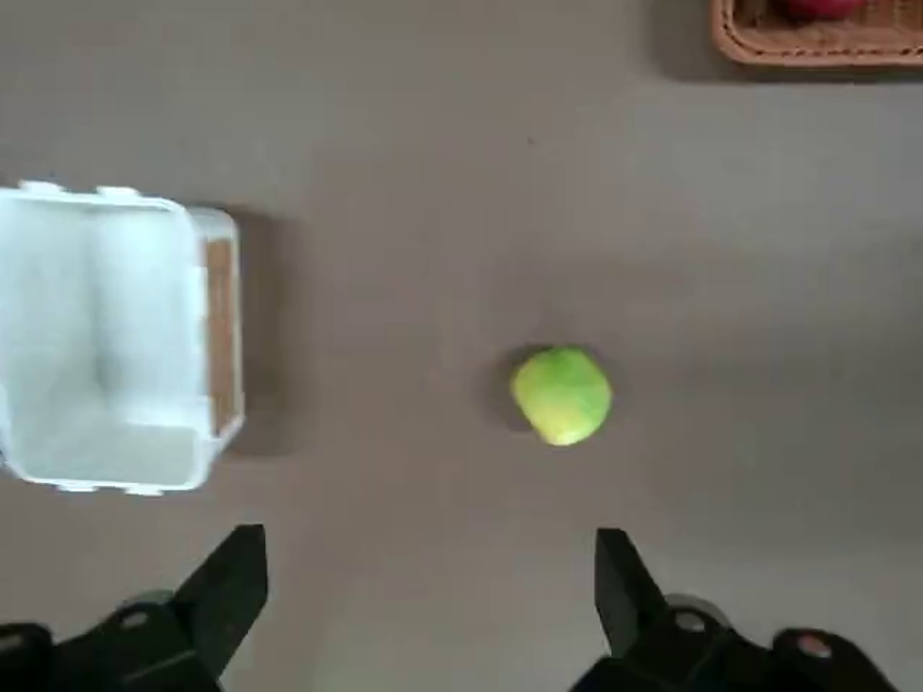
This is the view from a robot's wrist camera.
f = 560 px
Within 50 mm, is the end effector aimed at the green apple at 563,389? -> no
